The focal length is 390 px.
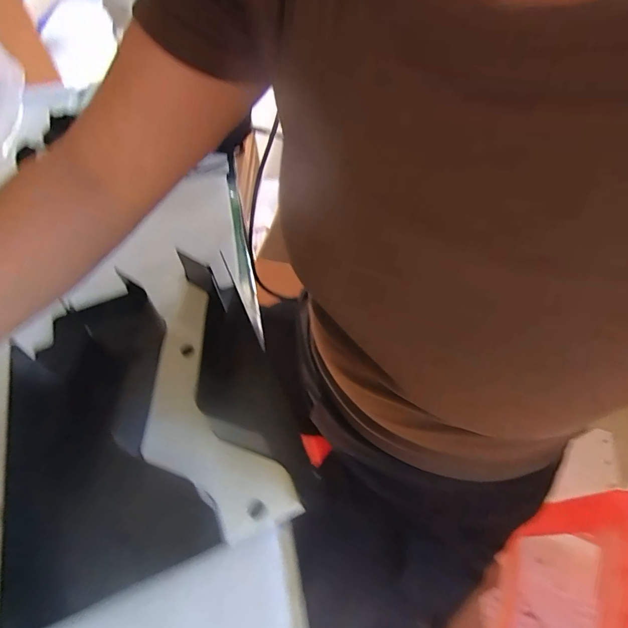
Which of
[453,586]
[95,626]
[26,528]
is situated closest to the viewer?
[95,626]

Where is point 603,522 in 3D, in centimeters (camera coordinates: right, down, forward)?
(38.8, 28.0, 52.4)

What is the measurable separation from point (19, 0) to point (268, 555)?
2337mm

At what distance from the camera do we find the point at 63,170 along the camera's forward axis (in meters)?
0.274

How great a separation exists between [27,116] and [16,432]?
1.949 feet

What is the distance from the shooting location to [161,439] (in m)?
0.294

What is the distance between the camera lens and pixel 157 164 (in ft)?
0.920

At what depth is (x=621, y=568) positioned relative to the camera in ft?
1.533

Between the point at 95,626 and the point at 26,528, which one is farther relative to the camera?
the point at 26,528

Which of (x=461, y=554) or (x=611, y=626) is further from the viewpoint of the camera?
(x=611, y=626)

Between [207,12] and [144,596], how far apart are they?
343 mm

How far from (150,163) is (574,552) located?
1.025 meters

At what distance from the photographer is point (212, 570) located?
0.799 ft

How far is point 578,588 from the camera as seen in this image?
2.482ft

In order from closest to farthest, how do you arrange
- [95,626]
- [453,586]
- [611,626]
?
[95,626], [453,586], [611,626]

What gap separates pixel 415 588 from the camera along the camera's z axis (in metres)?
0.343

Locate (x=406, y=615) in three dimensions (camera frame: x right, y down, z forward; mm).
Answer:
(80, 260, 336)

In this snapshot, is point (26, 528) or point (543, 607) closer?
point (26, 528)

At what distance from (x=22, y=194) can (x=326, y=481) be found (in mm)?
332

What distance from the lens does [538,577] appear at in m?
0.799

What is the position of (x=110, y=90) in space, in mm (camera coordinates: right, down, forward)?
(-134, -147, 257)

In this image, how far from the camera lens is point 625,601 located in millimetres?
444

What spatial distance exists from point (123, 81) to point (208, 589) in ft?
1.065
